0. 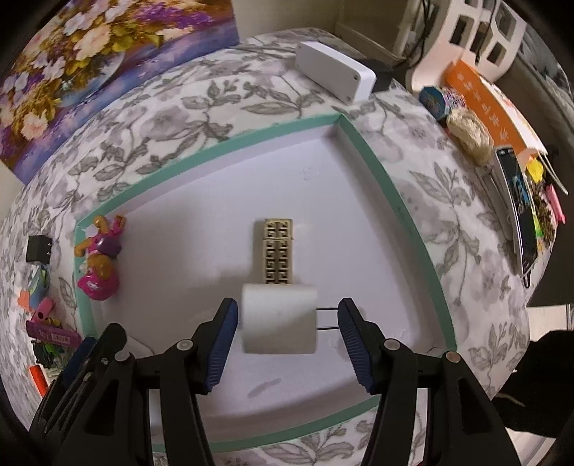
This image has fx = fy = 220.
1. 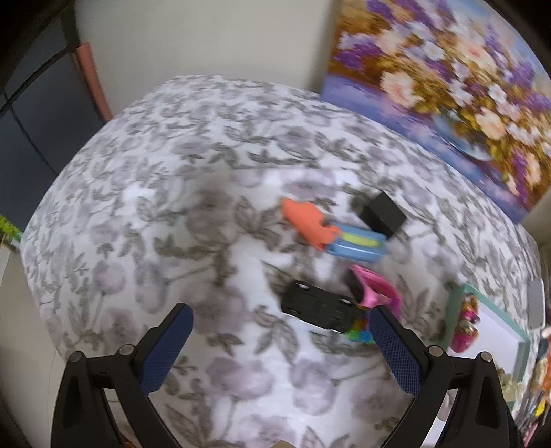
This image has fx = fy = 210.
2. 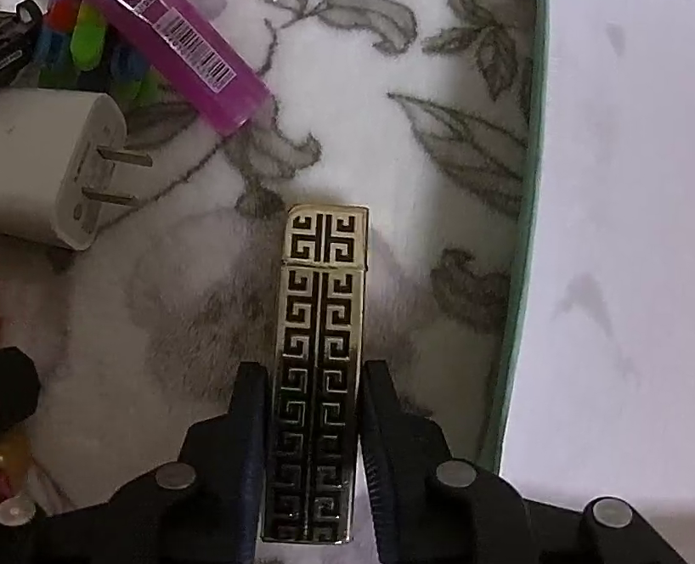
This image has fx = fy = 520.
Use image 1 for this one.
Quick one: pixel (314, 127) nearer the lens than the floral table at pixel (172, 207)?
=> No.
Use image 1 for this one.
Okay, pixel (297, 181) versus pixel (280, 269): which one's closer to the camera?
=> Pixel (280, 269).
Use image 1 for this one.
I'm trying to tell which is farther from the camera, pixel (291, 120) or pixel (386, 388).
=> Pixel (291, 120).
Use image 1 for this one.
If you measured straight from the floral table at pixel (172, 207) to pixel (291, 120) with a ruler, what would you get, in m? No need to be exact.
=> 0.25 m.
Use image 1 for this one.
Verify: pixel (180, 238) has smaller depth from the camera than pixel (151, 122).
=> Yes.
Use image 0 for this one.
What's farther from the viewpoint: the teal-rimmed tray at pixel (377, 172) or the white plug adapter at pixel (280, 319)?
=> The teal-rimmed tray.
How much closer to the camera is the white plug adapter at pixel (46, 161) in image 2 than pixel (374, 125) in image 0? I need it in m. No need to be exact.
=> 0.10 m.
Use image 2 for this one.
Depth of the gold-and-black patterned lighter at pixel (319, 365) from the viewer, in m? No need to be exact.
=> 0.11 m.
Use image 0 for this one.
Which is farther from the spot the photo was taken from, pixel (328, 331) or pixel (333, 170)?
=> Pixel (333, 170).
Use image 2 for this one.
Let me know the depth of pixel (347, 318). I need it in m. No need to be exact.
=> 0.12 m.
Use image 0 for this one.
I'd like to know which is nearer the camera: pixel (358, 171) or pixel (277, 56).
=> Pixel (358, 171).
